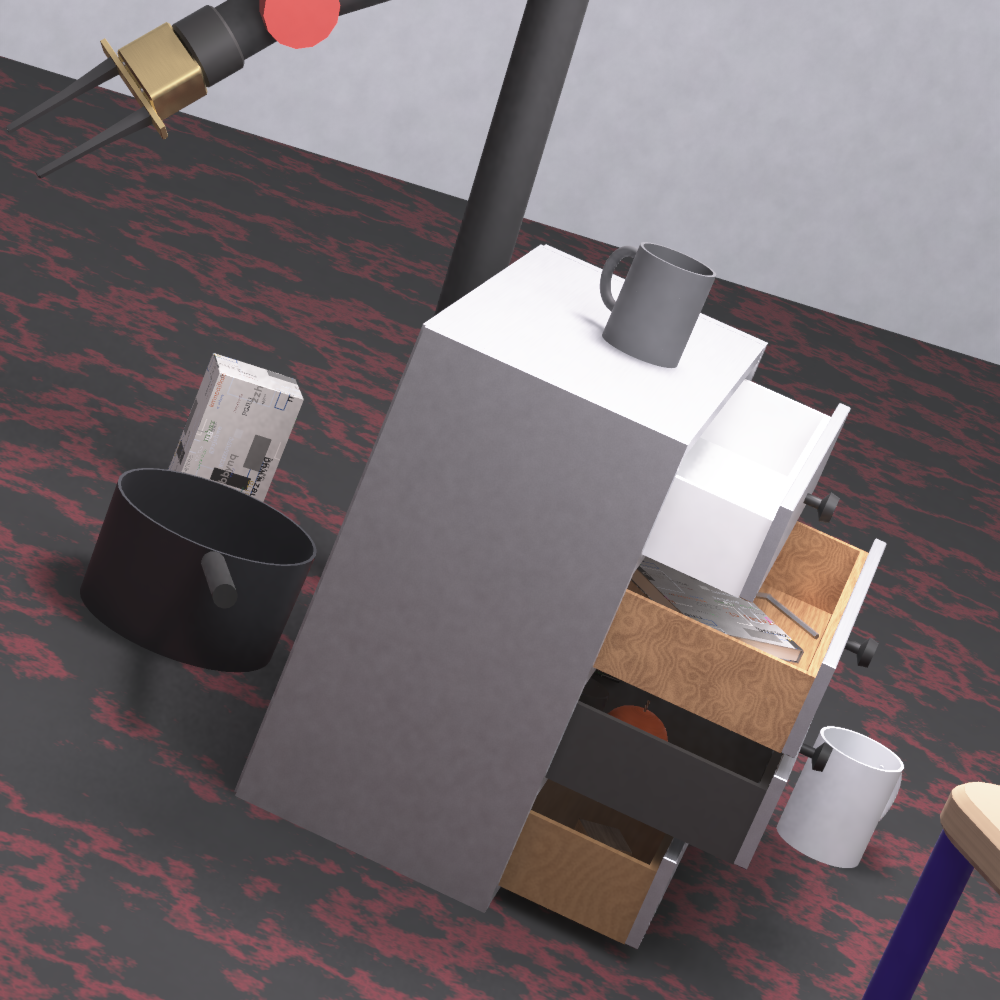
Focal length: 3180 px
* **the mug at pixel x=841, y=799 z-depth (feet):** 10
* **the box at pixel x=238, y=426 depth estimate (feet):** 11
